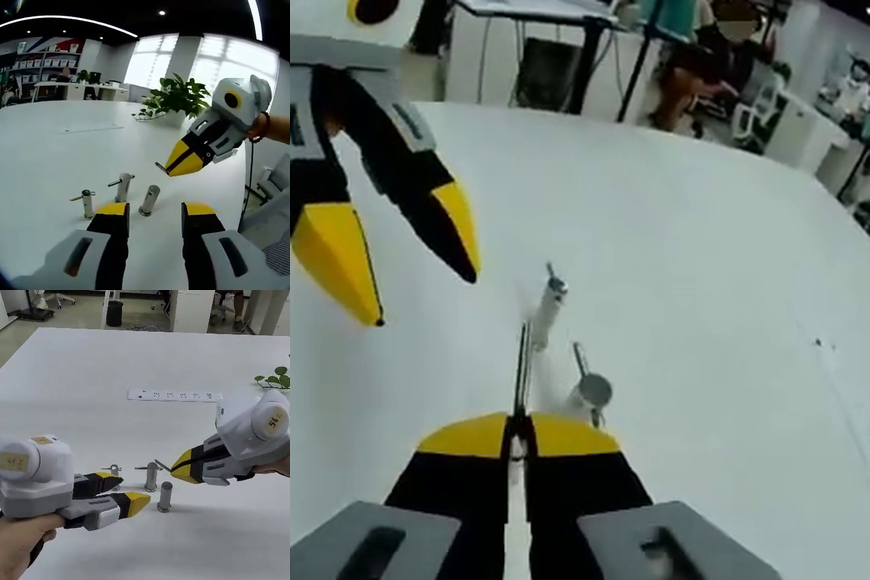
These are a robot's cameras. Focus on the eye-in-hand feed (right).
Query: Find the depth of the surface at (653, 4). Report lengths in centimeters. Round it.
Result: 141
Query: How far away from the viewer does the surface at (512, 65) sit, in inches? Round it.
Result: 69
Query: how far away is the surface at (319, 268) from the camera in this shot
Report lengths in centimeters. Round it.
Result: 11
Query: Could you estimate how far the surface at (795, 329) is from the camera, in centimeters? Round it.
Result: 39
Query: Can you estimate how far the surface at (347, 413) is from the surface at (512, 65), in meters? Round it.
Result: 2.06
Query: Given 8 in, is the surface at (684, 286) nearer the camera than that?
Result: No.
